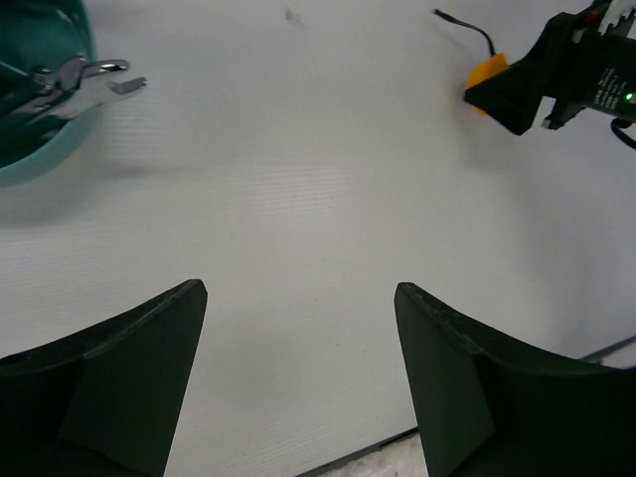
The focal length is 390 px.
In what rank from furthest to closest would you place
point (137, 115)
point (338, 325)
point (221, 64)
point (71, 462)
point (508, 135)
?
1. point (508, 135)
2. point (338, 325)
3. point (221, 64)
4. point (137, 115)
5. point (71, 462)

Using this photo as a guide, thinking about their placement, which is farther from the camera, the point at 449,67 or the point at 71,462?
the point at 449,67

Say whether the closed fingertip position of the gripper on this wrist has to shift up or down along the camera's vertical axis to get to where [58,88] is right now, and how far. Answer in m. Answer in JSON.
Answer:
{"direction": "up", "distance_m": 0.094}

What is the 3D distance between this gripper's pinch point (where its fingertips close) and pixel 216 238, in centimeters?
20.0

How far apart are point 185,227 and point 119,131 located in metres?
0.087

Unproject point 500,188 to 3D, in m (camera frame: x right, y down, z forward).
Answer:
(0.234, -0.071, 0.485)

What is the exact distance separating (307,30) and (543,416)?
1.247ft

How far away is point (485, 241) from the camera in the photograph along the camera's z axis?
0.478m

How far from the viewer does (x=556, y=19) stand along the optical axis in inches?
11.25

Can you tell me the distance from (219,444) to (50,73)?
0.308 metres

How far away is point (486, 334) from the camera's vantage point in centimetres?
9.1

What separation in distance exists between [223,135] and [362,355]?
25.6 centimetres

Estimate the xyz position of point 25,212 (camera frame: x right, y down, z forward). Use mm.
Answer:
(-204, -23, 271)

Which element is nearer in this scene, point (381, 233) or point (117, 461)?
point (117, 461)

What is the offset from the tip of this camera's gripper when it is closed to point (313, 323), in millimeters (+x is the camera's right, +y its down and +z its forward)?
(5, 60, 229)

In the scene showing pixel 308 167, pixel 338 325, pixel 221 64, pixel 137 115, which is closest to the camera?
pixel 137 115

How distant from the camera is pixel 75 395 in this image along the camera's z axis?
2.74 inches

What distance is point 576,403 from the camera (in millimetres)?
49

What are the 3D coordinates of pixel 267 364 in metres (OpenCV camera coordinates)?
(-0.043, 0.111, 0.360)

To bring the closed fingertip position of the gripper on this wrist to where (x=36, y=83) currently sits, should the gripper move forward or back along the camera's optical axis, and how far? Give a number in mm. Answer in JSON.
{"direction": "forward", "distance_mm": 42}

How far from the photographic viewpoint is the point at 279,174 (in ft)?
1.164

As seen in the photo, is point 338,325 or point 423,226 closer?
point 338,325

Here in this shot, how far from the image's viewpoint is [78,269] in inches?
11.32

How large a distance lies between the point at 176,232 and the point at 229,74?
0.141 metres

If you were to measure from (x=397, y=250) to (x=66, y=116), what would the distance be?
1.038 ft

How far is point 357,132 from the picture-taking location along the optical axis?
38.9 centimetres

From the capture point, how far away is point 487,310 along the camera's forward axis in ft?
1.596
